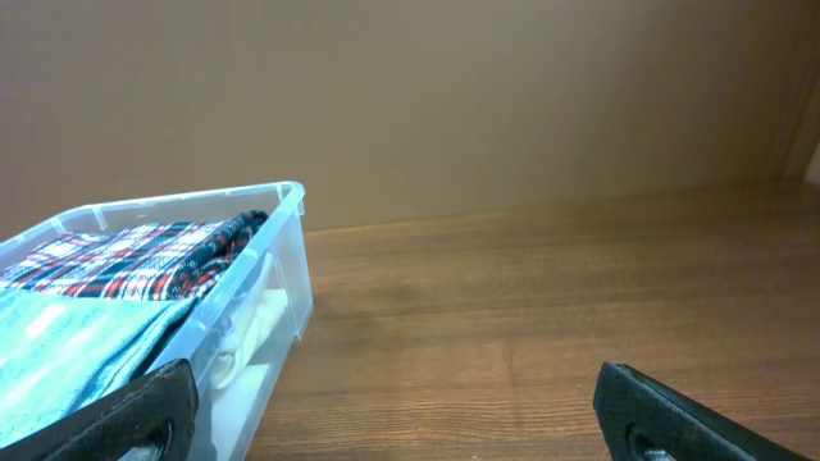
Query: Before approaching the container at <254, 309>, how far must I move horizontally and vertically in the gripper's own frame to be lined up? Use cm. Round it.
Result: 11 to the left; 11 down
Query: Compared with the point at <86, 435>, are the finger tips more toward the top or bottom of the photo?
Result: top
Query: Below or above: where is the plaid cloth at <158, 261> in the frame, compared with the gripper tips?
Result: above
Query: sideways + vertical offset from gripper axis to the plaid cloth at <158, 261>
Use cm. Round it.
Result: 19 to the left; 8 down
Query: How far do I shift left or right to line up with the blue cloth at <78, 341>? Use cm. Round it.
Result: 18 to the left
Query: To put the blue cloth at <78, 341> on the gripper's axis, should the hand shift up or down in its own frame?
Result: down
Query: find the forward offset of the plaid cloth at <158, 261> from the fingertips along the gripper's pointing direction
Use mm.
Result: 206
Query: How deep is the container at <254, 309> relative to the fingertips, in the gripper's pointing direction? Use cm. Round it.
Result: 18
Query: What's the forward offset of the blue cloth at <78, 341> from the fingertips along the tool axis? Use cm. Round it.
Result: 11
